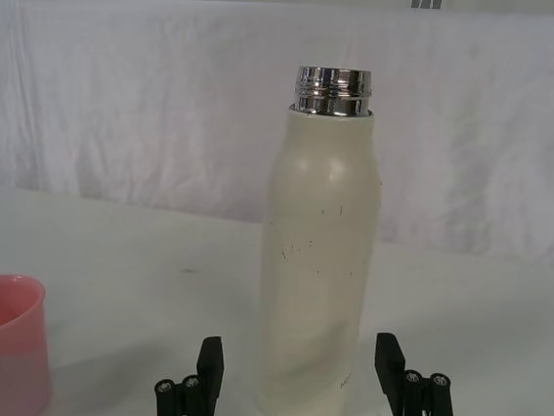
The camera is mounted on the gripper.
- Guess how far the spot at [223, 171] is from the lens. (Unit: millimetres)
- roughly 624 mm
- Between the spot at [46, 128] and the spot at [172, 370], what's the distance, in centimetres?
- roughly 55 cm
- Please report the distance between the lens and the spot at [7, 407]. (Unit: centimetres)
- roughly 23 cm
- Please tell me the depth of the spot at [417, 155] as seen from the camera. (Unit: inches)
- roughly 22 in
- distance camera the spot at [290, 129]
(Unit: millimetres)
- roughly 196 mm
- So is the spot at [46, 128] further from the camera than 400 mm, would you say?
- yes
